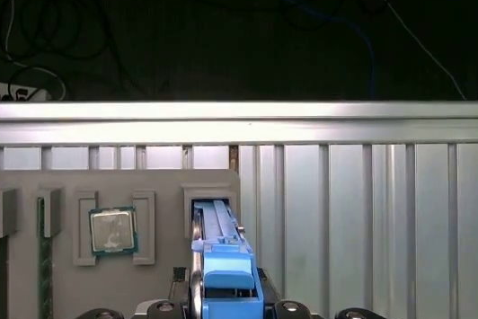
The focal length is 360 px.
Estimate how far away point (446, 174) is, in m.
0.32
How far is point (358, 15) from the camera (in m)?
1.18
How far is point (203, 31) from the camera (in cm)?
115.8
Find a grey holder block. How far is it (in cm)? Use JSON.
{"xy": [143, 199], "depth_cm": 28.8}
